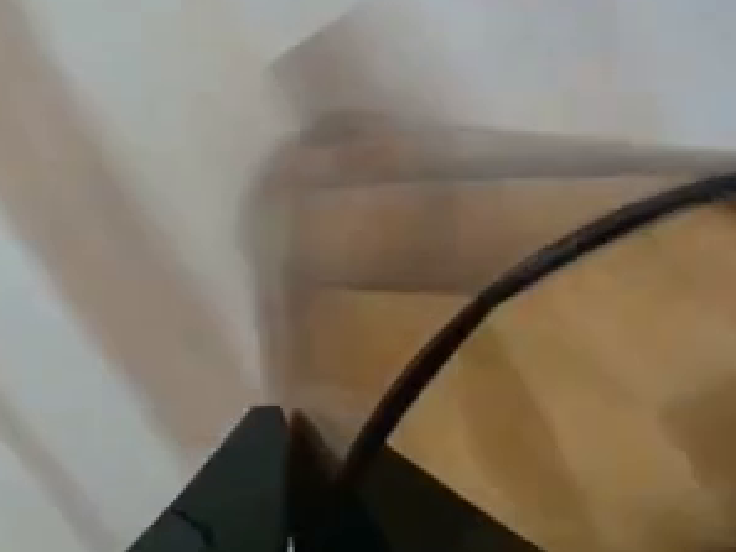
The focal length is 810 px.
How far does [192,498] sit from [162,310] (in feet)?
0.56

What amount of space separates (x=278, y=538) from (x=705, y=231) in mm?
204

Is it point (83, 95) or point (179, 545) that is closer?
point (179, 545)

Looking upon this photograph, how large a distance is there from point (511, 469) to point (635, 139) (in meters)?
0.11

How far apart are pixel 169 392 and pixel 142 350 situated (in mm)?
17

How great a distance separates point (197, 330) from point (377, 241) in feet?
0.20

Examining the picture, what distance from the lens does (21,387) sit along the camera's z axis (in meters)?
0.24

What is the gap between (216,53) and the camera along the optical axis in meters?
0.22

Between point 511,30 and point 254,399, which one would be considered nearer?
point 511,30

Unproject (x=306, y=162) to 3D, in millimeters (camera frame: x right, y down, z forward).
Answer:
(-18, -32, 231)

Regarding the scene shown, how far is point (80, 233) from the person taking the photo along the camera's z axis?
23.2cm

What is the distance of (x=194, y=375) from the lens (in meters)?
0.25

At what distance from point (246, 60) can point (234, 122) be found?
17 millimetres

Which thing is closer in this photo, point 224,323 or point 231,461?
point 231,461

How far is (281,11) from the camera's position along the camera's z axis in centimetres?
21.8

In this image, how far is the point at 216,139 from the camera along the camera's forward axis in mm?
227

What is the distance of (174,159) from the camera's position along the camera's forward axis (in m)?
0.23

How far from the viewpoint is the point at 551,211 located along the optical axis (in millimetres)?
240

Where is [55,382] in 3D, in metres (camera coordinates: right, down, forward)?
(-0.100, 0.034, 0.246)

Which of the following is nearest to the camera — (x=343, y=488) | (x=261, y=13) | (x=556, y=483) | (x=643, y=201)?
(x=343, y=488)

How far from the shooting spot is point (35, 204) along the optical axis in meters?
0.23

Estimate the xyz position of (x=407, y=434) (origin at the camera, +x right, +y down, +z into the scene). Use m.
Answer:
(0.011, 0.050, 0.256)

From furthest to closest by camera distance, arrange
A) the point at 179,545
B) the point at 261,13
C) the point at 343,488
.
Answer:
the point at 261,13 → the point at 343,488 → the point at 179,545
